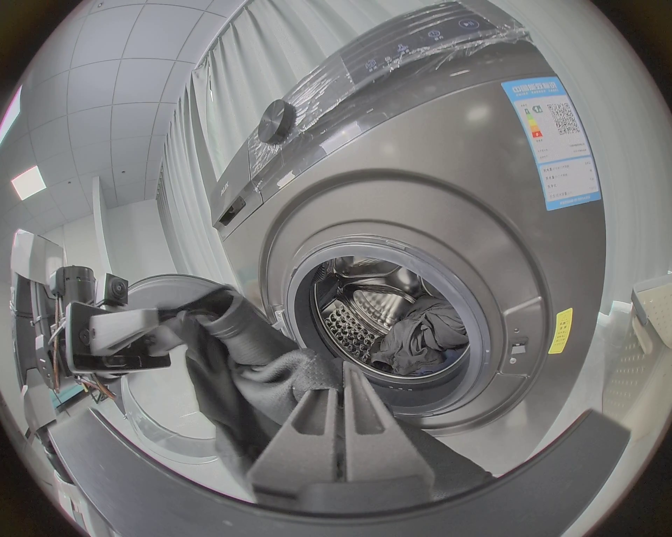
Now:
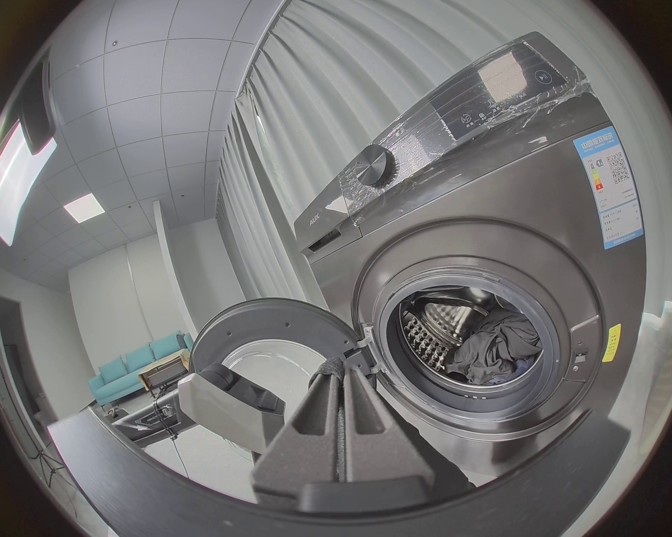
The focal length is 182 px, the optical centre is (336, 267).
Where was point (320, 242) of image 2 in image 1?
[229, 214]
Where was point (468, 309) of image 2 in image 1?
[399, 298]
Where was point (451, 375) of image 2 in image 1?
[375, 364]
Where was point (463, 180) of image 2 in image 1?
[362, 128]
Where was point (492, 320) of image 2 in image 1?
[419, 307]
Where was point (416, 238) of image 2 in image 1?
[316, 202]
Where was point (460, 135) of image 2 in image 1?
[361, 79]
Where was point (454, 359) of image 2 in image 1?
[380, 347]
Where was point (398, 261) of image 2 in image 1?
[300, 231]
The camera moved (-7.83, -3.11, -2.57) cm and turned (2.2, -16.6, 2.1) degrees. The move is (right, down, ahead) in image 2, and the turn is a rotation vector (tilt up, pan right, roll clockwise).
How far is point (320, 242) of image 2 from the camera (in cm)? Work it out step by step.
In image 1: (229, 214)
Lens distortion: too large to triangulate
Depth by eye ≈ 41.4 cm
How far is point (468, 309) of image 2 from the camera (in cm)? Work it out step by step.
In image 1: (399, 298)
Lens distortion: too large to triangulate
Depth by eye ≈ 47.3 cm
